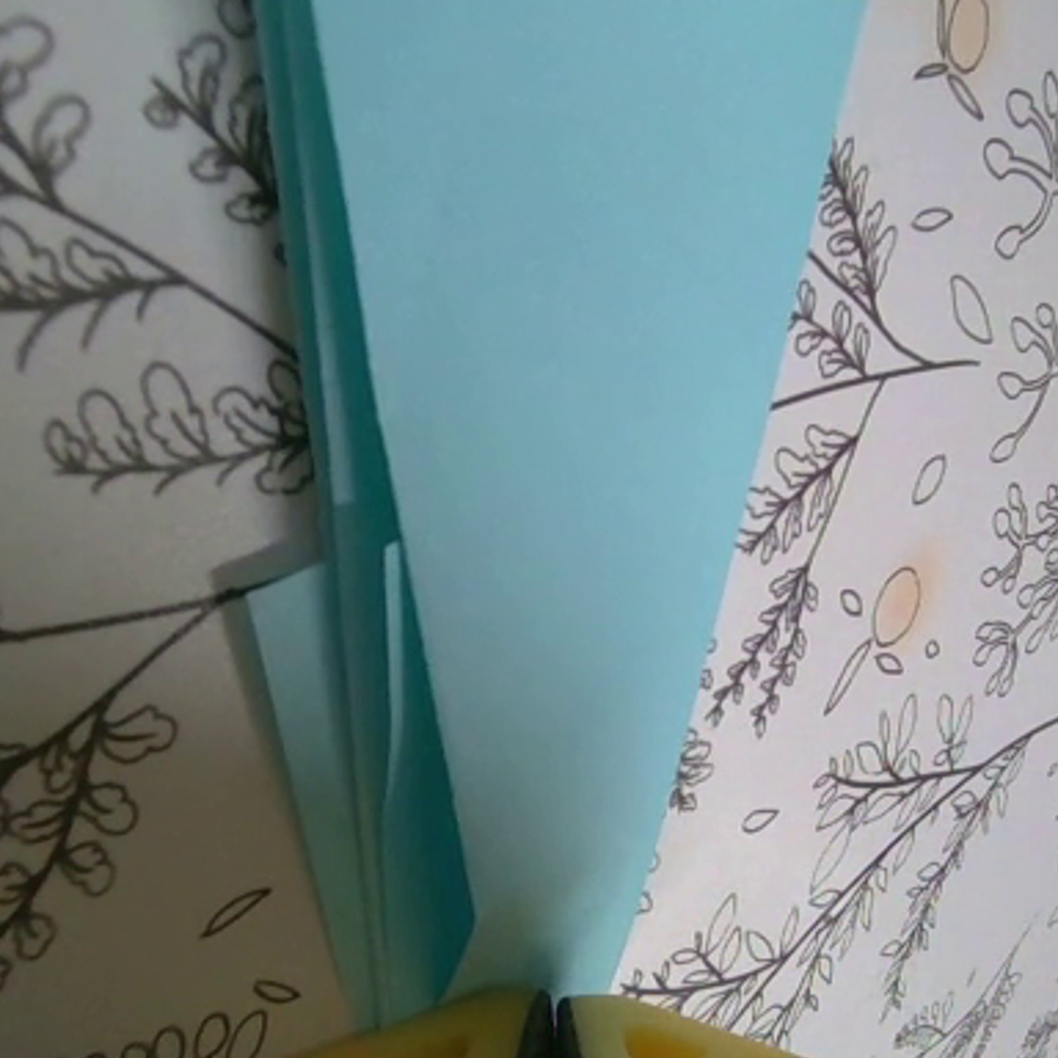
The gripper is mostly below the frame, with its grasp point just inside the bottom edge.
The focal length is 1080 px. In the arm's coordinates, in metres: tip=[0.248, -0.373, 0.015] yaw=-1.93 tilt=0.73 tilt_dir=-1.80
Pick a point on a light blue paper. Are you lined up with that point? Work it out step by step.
Light blue paper: pixel (582, 163)
Where the gripper would land if lowered straight down: (537, 1027)
Gap right in the picture ≈ 0.001 m
Gap up in the picture ≈ 0.070 m
Picture right, in the arm's axes = (cos(yaw), sin(yaw)) = (cos(-1.93), sin(-1.93)) = (-0.352, -0.936)
Picture up, in the arm's axes = (-sin(yaw), cos(yaw)) = (0.936, -0.352)
Move = gap right × picture right + gap up × picture up = 0.001 × (-0.352, -0.936) + 0.070 × (0.936, -0.352) = (0.065, -0.026) m
New position = tip + move = (0.248, -0.373) + (0.065, -0.026) = (0.313, -0.399) m
Length of the move = √(0.065² + (-0.026)²) = 0.070 m
Lined up (within 0.02 m)? 0.070 ≥ 0.02, so no
